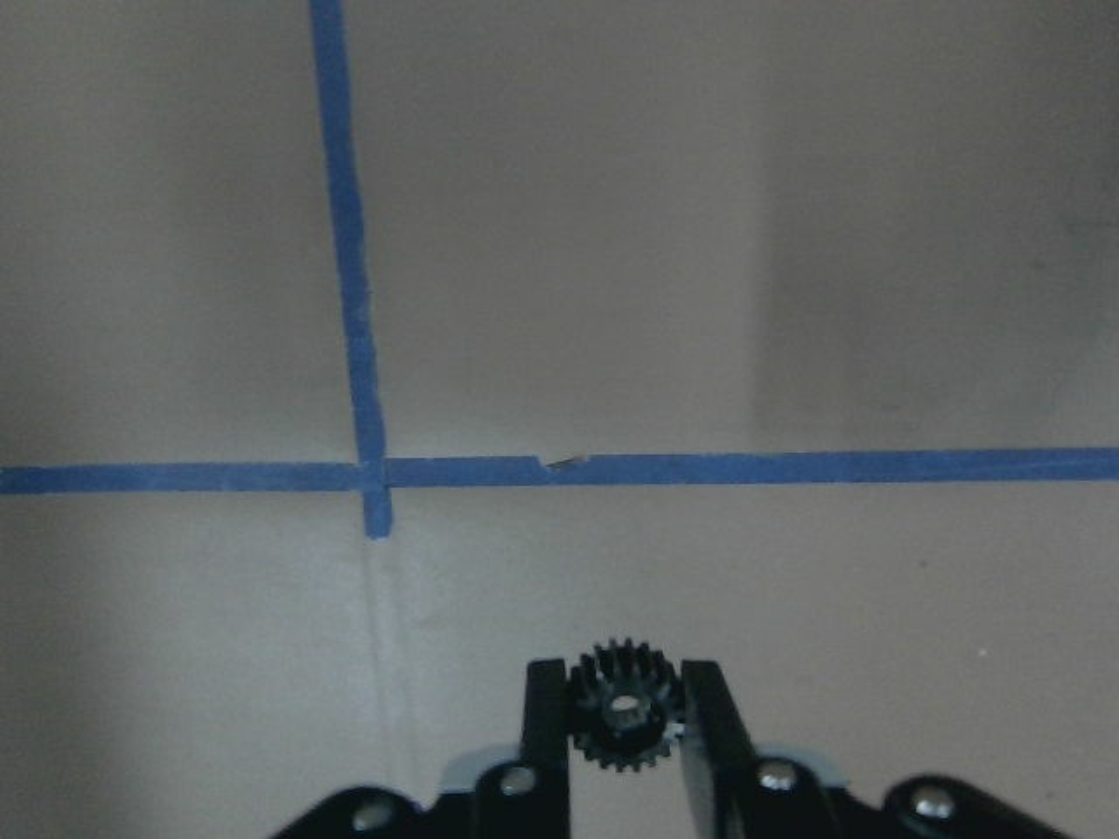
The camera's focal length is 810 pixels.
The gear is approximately 0.7 inches in width.
